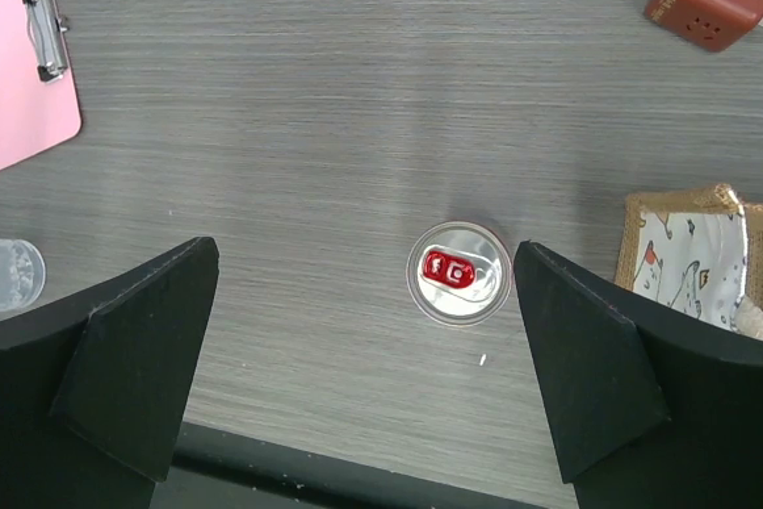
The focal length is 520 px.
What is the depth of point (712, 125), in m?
0.343
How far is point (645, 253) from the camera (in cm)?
33.3
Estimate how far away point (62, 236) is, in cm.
47.0
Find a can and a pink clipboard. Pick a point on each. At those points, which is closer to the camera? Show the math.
Can: at (460, 262), depth ≈ 25.0 cm
Pink clipboard: at (11, 115), depth ≈ 48.9 cm
Comparison: 25.0 < 48.9
Closer: can
